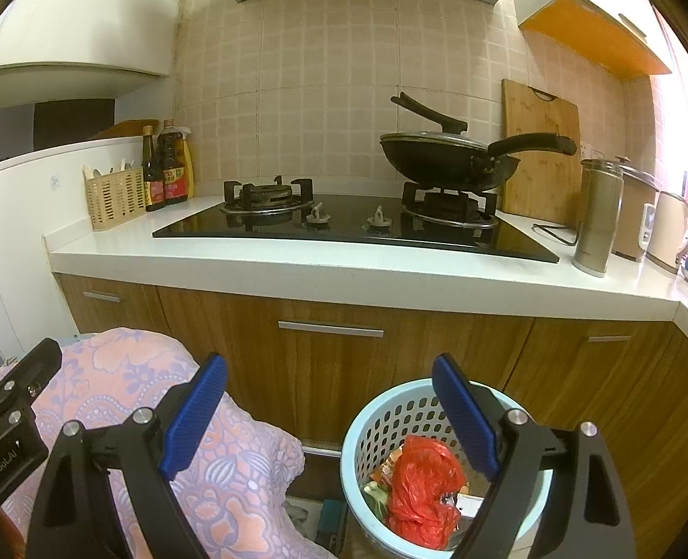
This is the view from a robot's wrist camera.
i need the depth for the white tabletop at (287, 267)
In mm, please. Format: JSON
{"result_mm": 340}
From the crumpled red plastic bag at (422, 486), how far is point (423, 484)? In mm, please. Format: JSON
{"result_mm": 4}
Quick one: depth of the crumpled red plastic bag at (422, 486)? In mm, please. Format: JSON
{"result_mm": 282}
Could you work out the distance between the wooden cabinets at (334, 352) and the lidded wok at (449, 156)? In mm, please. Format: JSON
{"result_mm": 378}
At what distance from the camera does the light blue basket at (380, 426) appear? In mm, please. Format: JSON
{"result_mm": 358}
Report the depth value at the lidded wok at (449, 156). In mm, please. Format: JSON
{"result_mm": 438}
